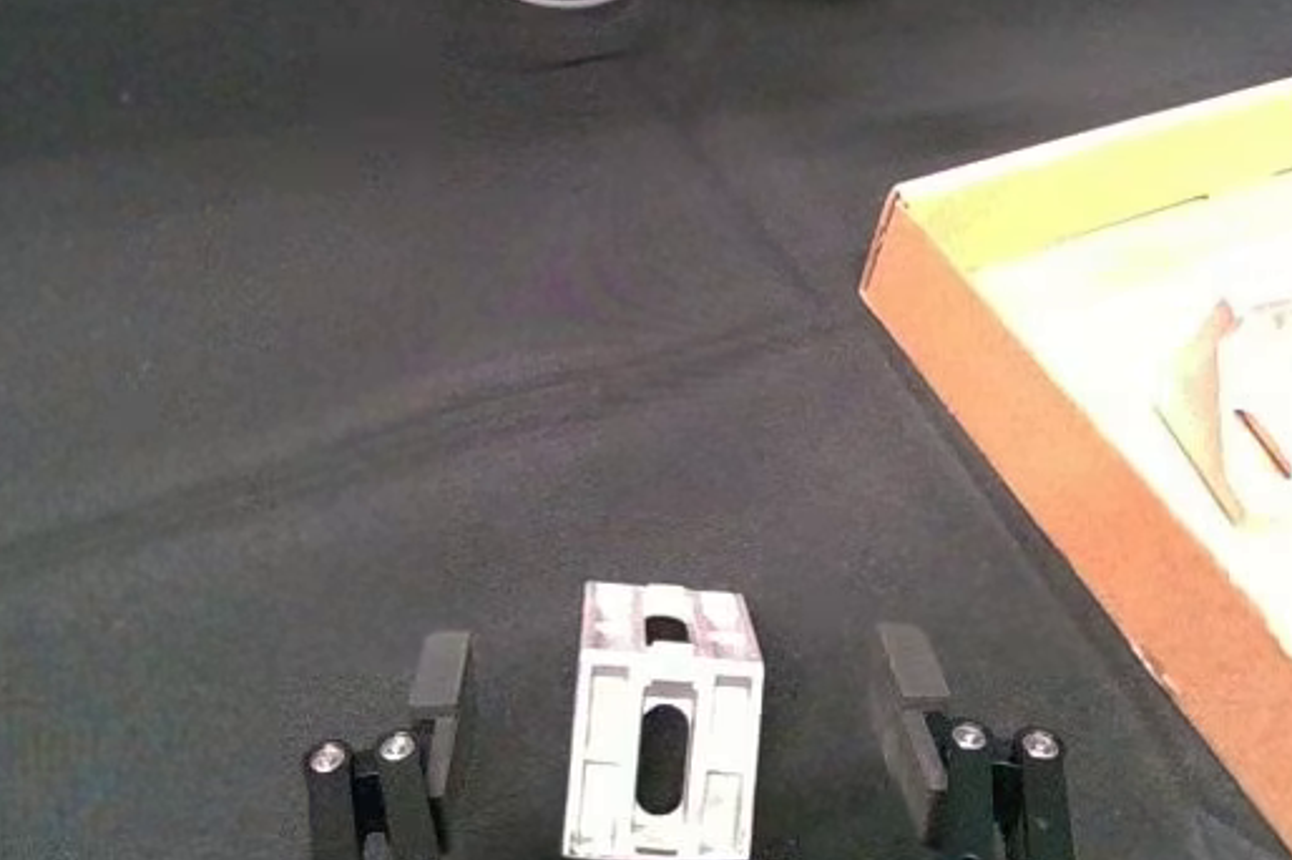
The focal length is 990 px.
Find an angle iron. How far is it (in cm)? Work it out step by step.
Position in the image: (664, 765)
Opposite edges: (573, 718), (758, 734)
Size in pixels = sqrt((758 - 573)**2 + (734 - 718)**2) = 186 px
Real size ~ 3.4 cm
Distance = focal length * real size / size in pixels = 990 * 3.4 / 186 = 18.1 cm
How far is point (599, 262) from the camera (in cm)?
28.5
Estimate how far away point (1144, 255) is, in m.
0.300
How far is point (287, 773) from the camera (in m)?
0.190
